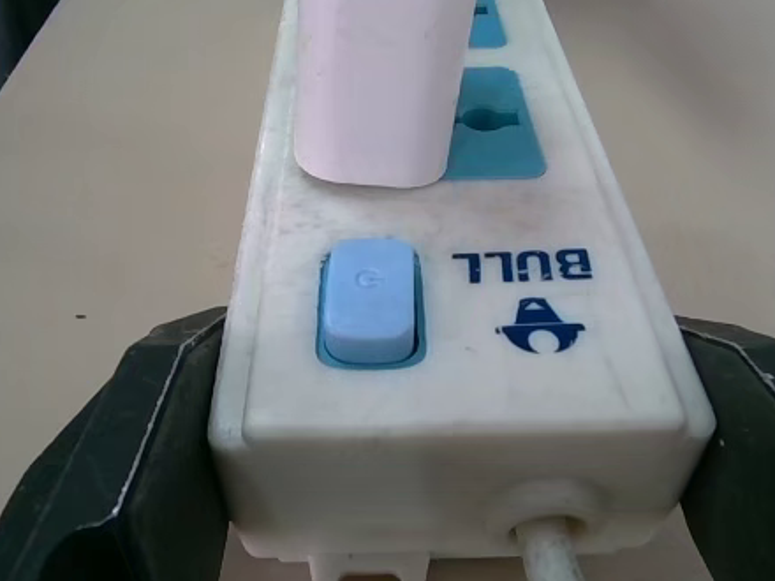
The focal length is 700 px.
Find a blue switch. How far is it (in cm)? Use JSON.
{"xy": [365, 303], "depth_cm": 7.9}
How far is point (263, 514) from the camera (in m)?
0.079
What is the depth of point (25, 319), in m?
0.127
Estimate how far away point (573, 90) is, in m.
0.119
